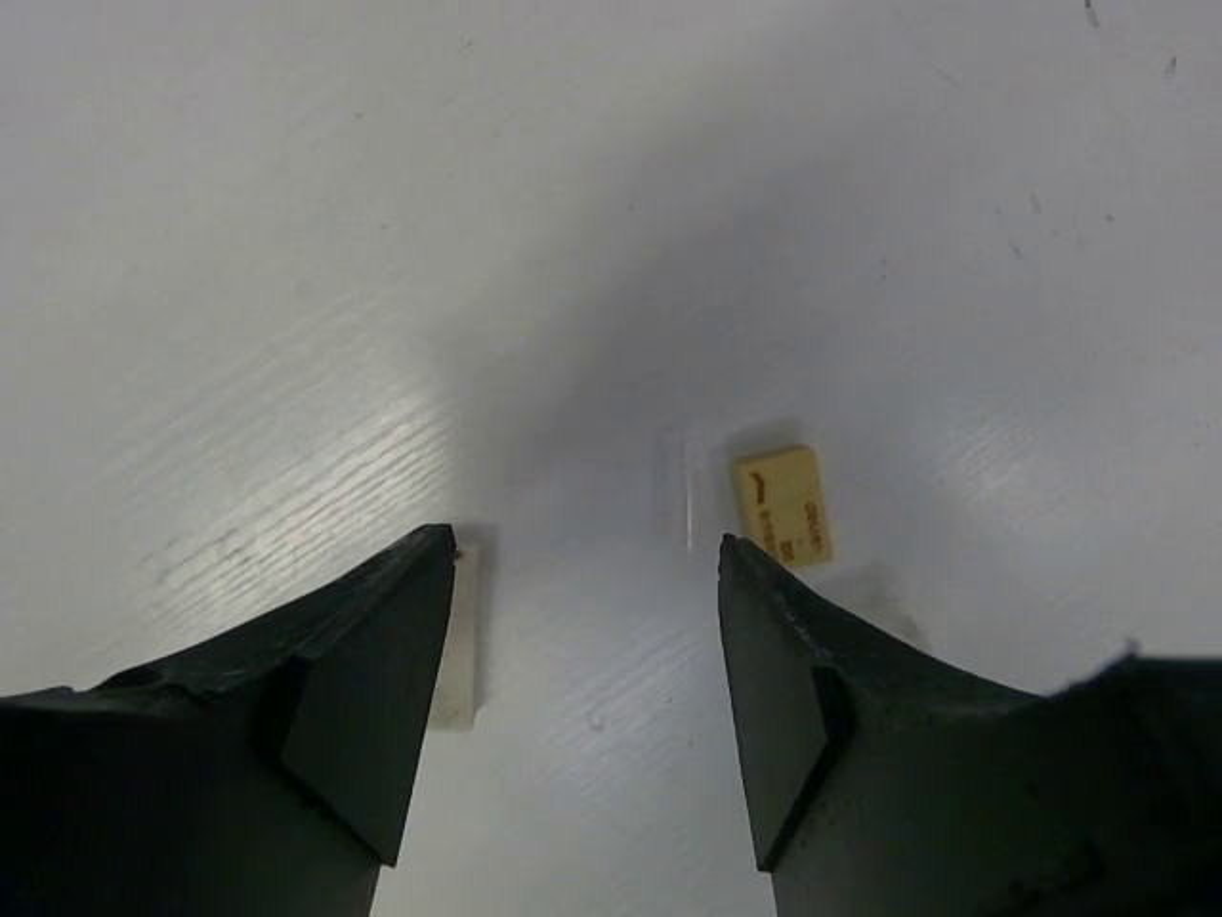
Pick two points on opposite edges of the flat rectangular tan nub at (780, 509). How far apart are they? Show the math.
Real span ~ 2.3 cm
Endpoints: (739, 517), (823, 502)
Span in pixels = sqrt((823 - 739)**2 + (517 - 502)**2) = 85 px
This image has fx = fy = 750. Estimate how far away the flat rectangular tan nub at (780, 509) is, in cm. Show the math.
Distance from the camera = focal length * real span / span in pixels = 750 * 2.3 / 85 = 20.3 cm
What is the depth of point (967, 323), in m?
0.211
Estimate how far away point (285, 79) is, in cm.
18.7
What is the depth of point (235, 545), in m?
0.206
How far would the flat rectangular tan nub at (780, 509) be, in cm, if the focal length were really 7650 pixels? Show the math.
Distance from the camera = focal length * real span / span in pixels = 7650 * 2.3 / 85 = 207.0 cm
